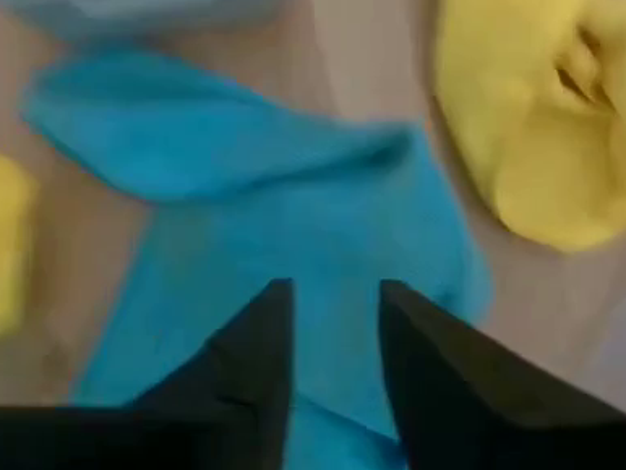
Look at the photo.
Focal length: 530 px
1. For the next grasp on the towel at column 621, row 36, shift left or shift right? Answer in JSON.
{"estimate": "right"}
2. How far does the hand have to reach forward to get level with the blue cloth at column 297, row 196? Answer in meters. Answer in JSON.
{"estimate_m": 0.144}
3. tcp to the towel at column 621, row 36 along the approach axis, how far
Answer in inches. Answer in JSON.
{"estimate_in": 5.3}
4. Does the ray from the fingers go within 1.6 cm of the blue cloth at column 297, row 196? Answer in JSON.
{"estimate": false}
